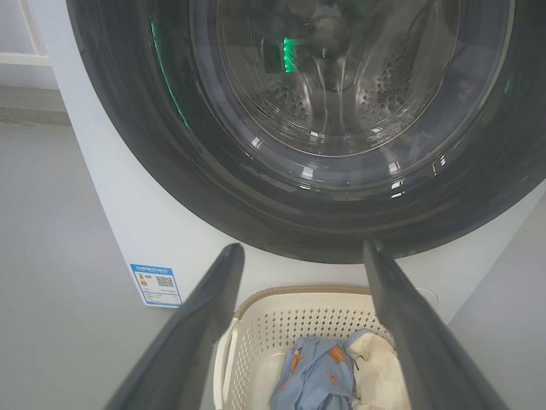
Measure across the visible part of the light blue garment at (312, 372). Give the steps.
Real size ≈ 10.6 cm
Opposite edges: (281, 372), (352, 372)
Size in pixels = 352 - 281 = 71 px
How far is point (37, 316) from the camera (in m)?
0.47
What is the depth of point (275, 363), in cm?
45.3
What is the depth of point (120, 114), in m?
0.26
